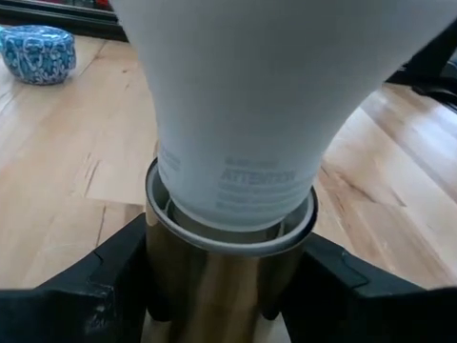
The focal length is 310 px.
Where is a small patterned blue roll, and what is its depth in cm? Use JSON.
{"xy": [37, 55], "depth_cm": 25.4}
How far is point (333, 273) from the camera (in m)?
0.065
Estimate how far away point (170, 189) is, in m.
0.069
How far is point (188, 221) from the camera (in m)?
0.069
